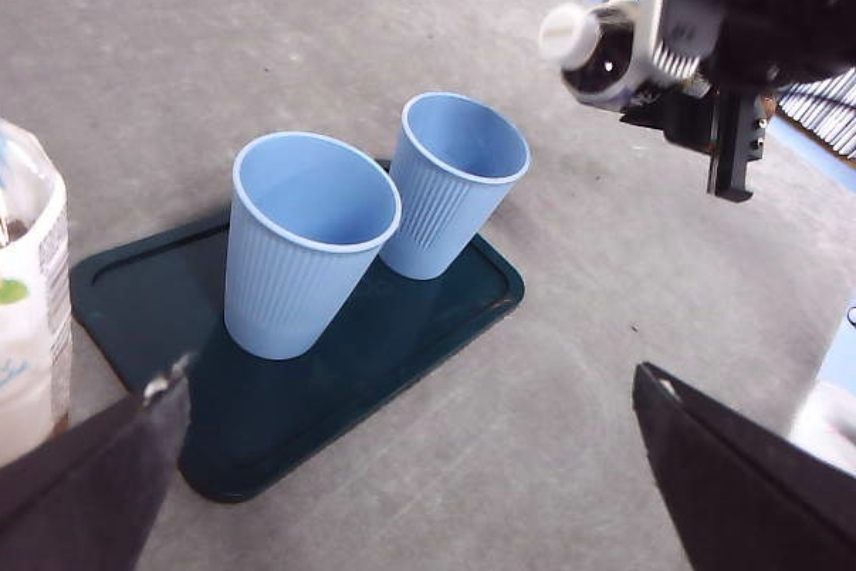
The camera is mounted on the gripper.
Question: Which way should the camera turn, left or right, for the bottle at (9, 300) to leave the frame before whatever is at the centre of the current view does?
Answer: right

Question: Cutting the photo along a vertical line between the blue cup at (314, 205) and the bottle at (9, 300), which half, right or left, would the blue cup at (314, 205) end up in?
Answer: right

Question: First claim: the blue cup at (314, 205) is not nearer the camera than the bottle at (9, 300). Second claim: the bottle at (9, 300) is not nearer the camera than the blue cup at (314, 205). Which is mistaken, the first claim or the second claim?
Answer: the second claim

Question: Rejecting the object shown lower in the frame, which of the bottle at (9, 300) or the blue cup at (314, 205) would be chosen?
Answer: the blue cup

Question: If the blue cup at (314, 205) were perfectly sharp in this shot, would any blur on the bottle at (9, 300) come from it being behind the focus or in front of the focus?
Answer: in front of the focus

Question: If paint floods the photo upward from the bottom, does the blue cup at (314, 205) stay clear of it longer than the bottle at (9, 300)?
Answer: yes

